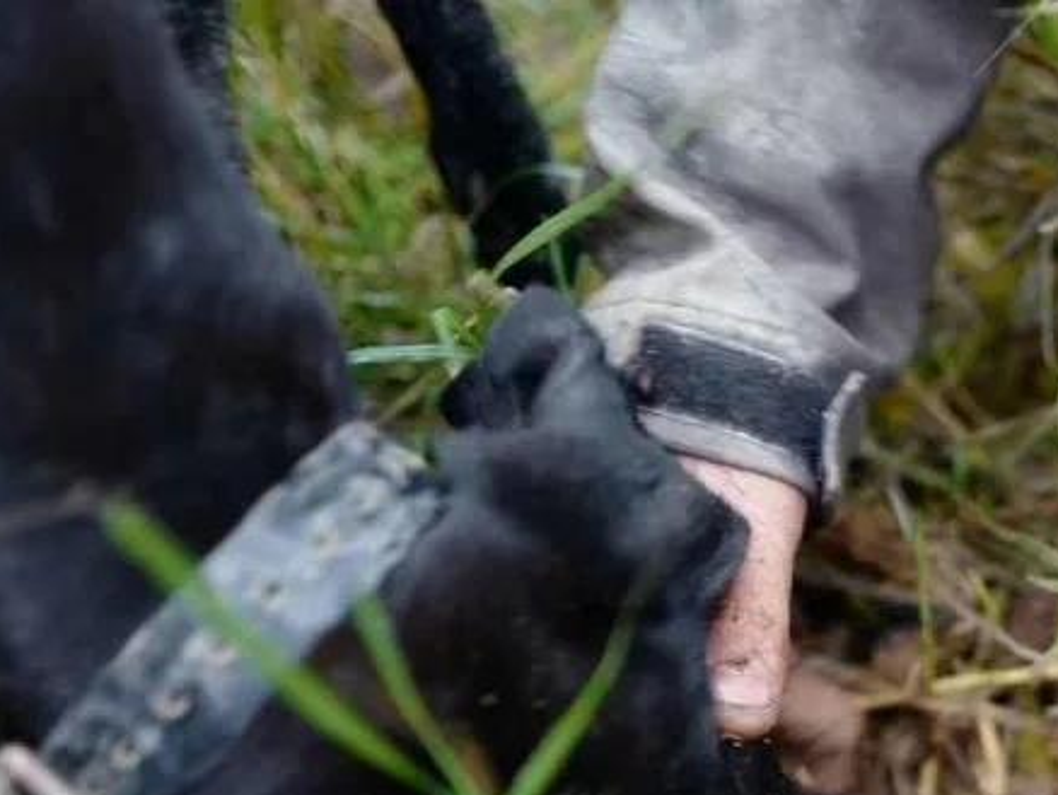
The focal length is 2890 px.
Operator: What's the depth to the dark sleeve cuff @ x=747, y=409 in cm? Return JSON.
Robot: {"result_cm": 92.9}
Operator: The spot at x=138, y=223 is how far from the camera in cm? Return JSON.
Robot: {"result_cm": 77.9}
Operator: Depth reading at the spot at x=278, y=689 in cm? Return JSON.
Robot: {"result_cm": 76.1}
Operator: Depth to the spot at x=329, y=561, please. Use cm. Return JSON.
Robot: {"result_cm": 77.1}
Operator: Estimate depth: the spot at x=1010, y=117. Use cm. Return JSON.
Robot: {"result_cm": 119.4}
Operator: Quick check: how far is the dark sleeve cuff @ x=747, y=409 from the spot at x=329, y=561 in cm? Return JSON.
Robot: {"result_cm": 19.8}
